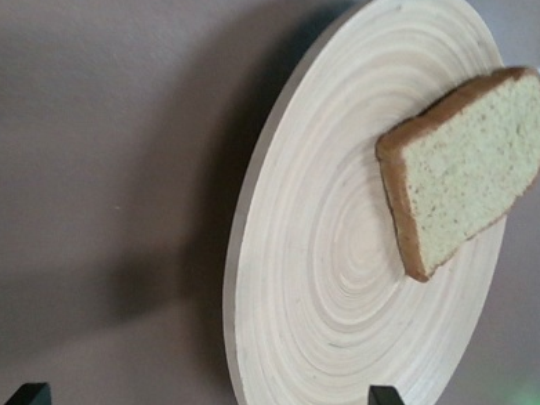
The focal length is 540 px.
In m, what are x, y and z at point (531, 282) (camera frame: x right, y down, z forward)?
(0.326, 0.101, 0.681)

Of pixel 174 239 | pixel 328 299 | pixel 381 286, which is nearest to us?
pixel 174 239

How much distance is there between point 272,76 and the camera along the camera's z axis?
28.6 centimetres

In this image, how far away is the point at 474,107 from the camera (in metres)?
0.353

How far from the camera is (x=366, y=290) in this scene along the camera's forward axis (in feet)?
1.203

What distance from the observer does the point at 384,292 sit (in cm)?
38.4

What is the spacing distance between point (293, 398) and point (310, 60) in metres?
0.183

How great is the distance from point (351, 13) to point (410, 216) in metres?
0.153

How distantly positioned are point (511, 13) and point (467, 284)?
0.248m

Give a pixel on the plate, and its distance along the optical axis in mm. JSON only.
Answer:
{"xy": [336, 319], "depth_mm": 343}

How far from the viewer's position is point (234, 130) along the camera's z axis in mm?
272

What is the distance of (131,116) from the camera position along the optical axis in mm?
226

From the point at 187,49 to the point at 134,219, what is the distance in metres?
0.080

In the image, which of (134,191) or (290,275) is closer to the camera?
(134,191)

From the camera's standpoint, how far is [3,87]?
0.610 feet

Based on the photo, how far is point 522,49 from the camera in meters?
0.525

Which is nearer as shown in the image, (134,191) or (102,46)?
(102,46)

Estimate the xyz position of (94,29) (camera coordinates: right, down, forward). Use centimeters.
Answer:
(-6.9, -6.8, 20.8)
